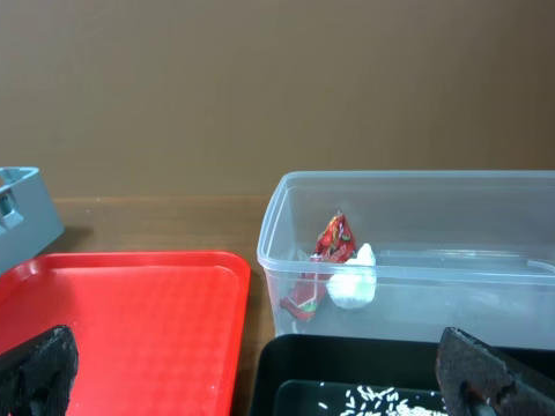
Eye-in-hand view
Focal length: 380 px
Under 130 cm from the camera, the spot at (214, 73)? (yes/no) yes
How far from the camera would you say the spot at (298, 267) is, in cm? Round it. Number only. 27
What's the distance between the spot at (310, 336) and the spot at (399, 165), in cm? Round it. Number only. 39
What distance is the spot at (310, 336) from the camera at, in cm? Round it. Number only. 29
